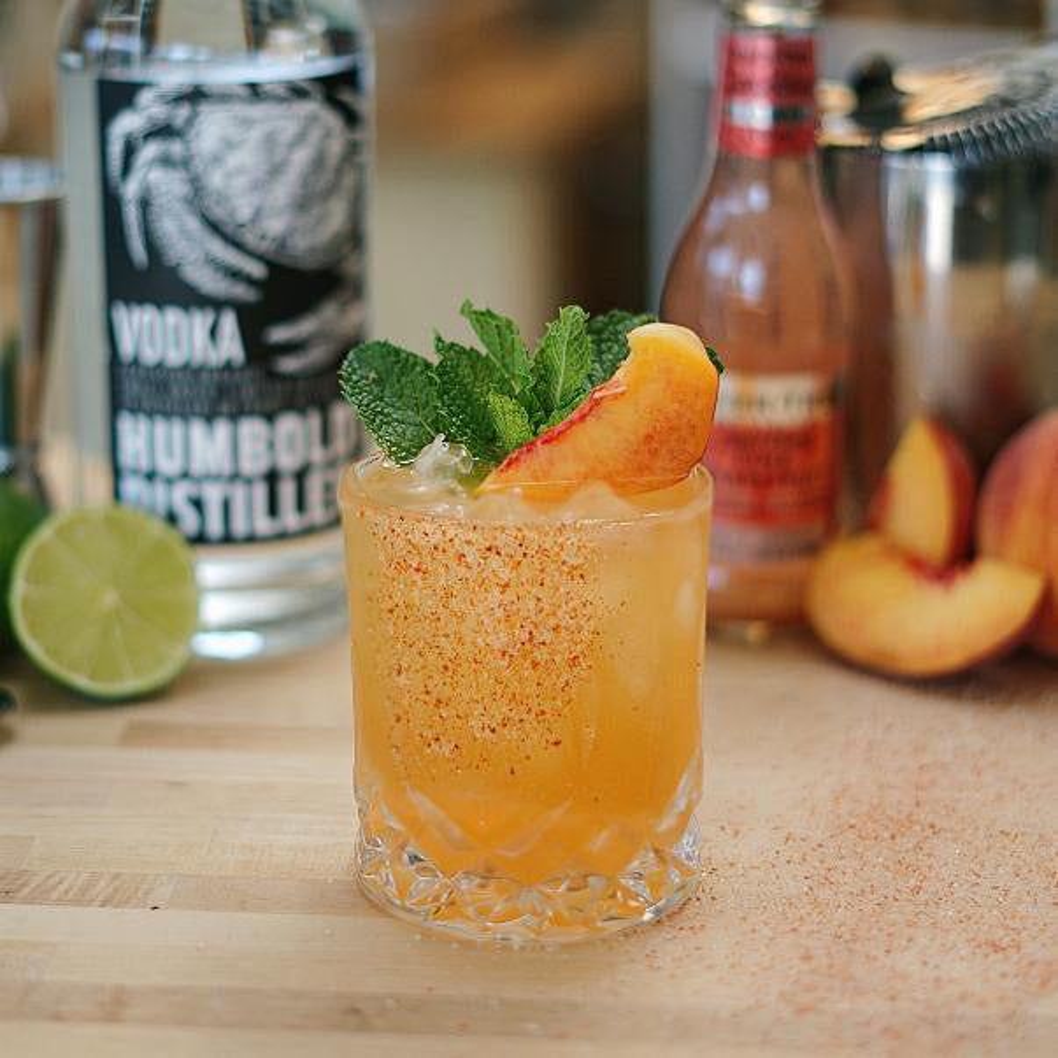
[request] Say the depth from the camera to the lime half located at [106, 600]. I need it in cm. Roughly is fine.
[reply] 74 centimeters
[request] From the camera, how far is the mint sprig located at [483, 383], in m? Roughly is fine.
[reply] 0.62 meters
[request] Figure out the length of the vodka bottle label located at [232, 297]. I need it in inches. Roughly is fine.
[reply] 5 inches
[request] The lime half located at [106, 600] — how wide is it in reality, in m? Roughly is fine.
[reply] 0.05 meters
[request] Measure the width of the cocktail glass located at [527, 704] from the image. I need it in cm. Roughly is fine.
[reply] 8 centimeters
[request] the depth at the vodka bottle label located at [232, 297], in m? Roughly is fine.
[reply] 0.77 meters
